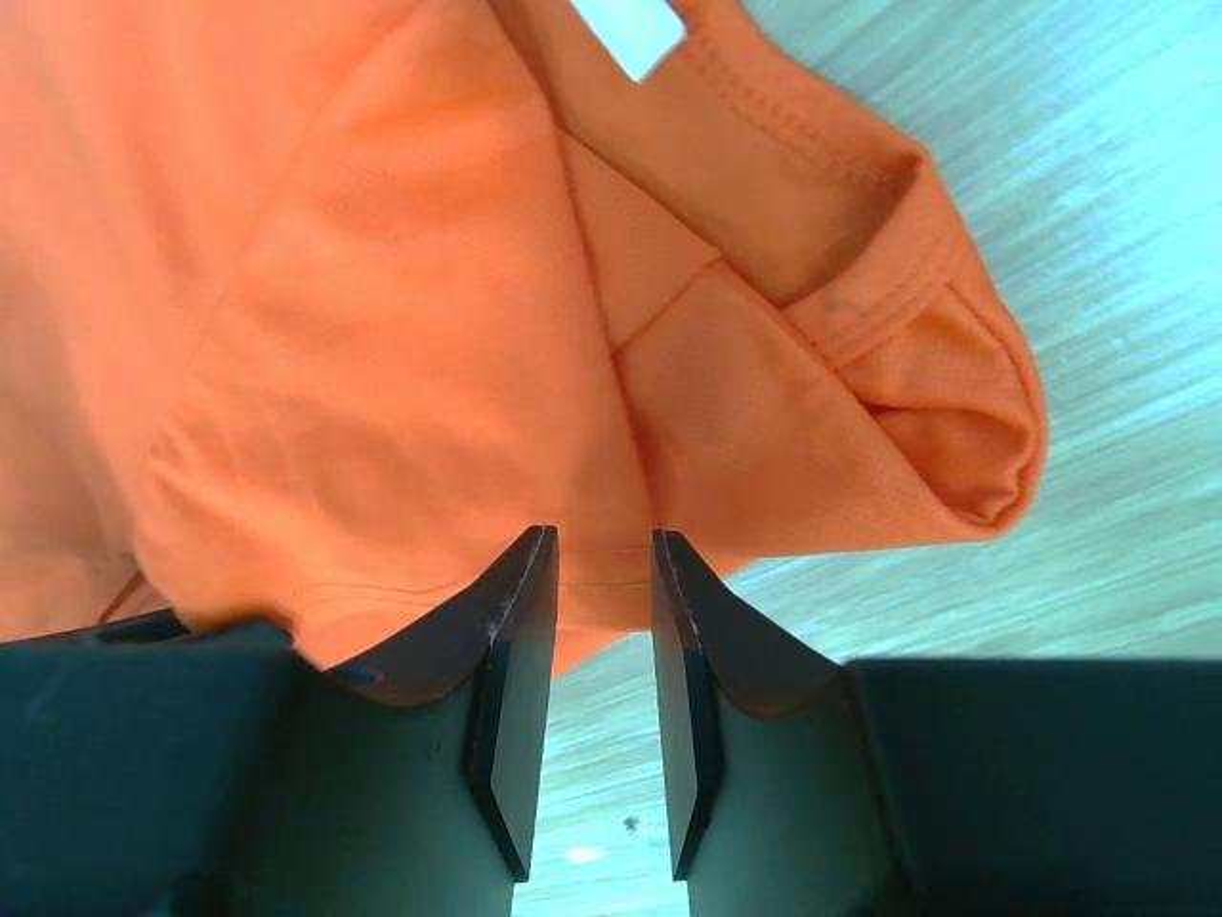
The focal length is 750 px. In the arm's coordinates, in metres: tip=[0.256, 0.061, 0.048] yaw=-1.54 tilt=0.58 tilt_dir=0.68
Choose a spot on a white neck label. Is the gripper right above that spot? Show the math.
White neck label: at (638, 29)
Spot straight below the gripper: (634, 504)
Error right in the image ≈ -0.003 m
Error up in the image ≈ 0.093 m
Image right, in the arm's axes = (cos(yaw), sin(yaw)) = (cos(-1.54), sin(-1.54)) = (0.031, -1.000)
Image up, in the arm's axes = (-sin(yaw), cos(yaw)) = (1.000, 0.031)
Move = error right × image right + error up × image up = -0.003 × (0.031, -1.000) + 0.093 × (1.000, 0.031) = (0.093, 0.006) m
New position = tip + move = (0.256, 0.061) + (0.093, 0.006) = (0.349, 0.067) m
Distance to move = √(0.093² + 0.006²) = 0.093 m
Lined up (within 0.02 m)? 0.093 ≥ 0.02, so no
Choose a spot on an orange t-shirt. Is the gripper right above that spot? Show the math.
Orange t-shirt: at (379, 287)
Spot straight below the gripper: (634, 504)
Error right in the image ≈ -0.063 m
Error up in the image ≈ 0.043 m
Image right, in the arm's axes = (cos(yaw), sin(yaw)) = (cos(-1.54), sin(-1.54)) = (0.031, -1.000)
Image up, in the arm's axes = (-sin(yaw), cos(yaw)) = (1.000, 0.031)
Move = error right × image right + error up × image up = -0.063 × (0.031, -1.000) + 0.043 × (1.000, 0.031) = (0.041, 0.064) m
New position = tip + move = (0.256, 0.061) + (0.041, 0.064) = (0.297, 0.125) m
Distance to move = √(0.041² + 0.064²) = 0.076 m
Lined up (within 0.02 m)? 0.076 ≥ 0.02, so no
